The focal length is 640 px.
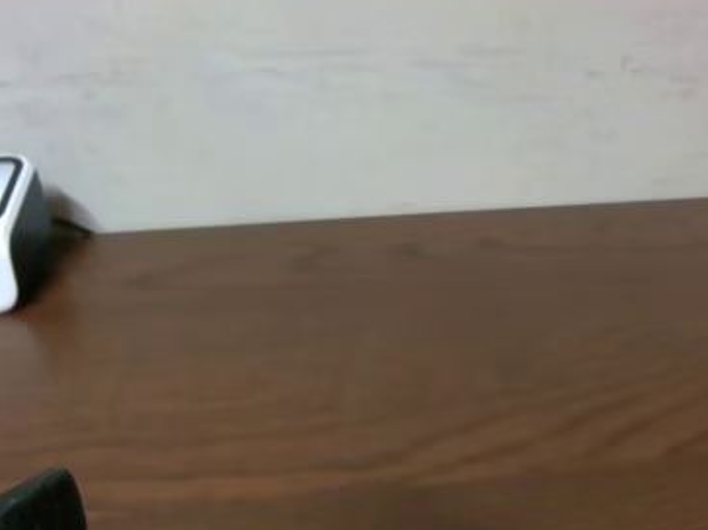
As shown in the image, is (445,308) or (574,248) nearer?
(445,308)

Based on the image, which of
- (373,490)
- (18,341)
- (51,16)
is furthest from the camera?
(51,16)

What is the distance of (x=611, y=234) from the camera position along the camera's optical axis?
561mm

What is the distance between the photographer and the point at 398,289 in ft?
1.61

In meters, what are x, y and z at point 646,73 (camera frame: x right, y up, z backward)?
(0.272, 0.178, -0.577)

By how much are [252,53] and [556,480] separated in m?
0.42

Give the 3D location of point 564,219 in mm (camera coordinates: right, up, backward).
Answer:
(202, 44, -596)

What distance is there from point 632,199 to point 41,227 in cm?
55.3

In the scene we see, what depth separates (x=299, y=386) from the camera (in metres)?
0.39

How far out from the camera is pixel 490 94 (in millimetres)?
578

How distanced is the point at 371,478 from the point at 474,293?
200mm

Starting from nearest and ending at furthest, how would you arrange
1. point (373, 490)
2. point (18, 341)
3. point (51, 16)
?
point (373, 490), point (18, 341), point (51, 16)

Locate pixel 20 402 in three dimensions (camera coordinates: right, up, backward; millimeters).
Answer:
(-201, -83, -391)

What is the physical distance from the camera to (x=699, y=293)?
18.28 inches

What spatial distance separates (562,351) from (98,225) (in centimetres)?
43.7

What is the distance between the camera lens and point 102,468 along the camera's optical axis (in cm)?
33.7

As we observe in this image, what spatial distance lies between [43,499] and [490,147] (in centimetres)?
56.0

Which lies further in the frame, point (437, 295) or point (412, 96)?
point (412, 96)

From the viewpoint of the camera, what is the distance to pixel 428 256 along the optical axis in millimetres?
540

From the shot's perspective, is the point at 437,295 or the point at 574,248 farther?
the point at 574,248

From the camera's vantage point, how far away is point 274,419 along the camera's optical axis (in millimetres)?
364

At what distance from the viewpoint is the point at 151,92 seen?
56.0 centimetres

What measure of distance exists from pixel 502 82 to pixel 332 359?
1.033ft
